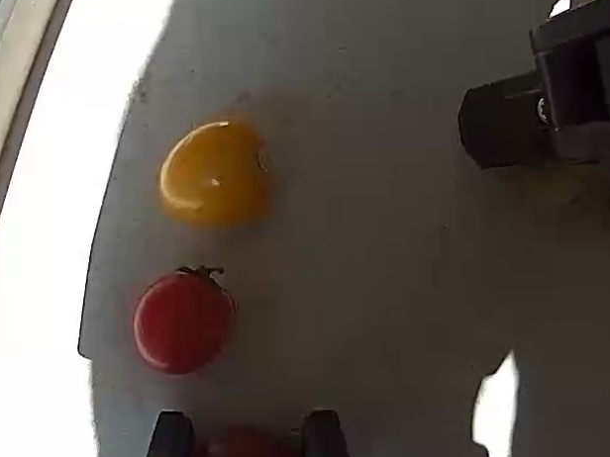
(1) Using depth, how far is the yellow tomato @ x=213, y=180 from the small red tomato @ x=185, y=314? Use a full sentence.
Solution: Going straight from the yellow tomato @ x=213, y=180 to the small red tomato @ x=185, y=314 covers 2.7 cm.
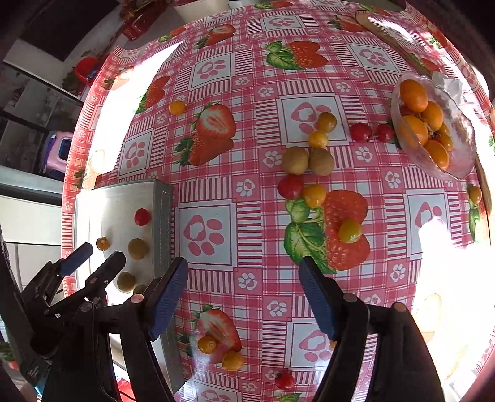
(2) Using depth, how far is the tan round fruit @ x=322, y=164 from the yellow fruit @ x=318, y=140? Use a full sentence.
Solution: Going straight from the tan round fruit @ x=322, y=164 to the yellow fruit @ x=318, y=140 covers 2.6 cm.
